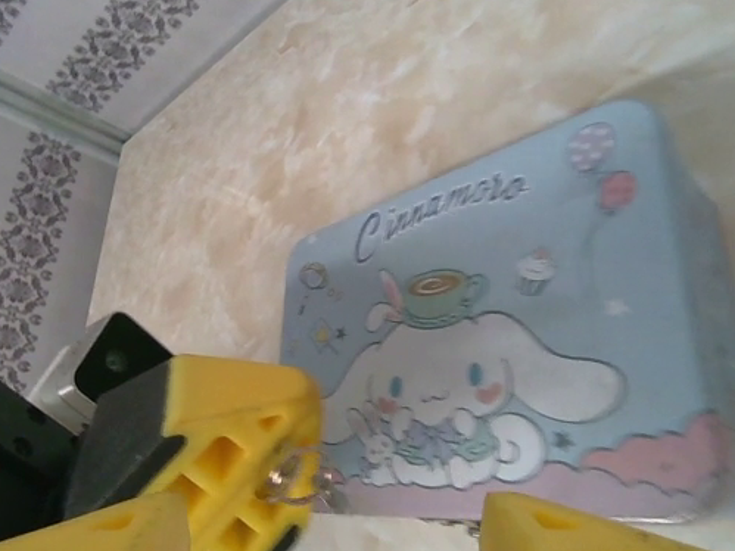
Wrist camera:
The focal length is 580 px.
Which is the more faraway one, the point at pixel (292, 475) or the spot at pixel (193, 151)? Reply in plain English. My answer is the spot at pixel (193, 151).
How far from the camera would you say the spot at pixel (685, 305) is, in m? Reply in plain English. The camera is 0.160 m from the spot at pixel (685, 305).
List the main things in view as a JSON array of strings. ["decorated box", "yellow and black gripper parts", "small shiny metallic object", "marbled surface", "patterned wall"]
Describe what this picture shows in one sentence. A light blue box decorated with a white, long-eared cartoon character lies on a beige marbled surface, with yellow and black gripper parts in the foreground.
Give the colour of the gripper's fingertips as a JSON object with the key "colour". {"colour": "yellow"}
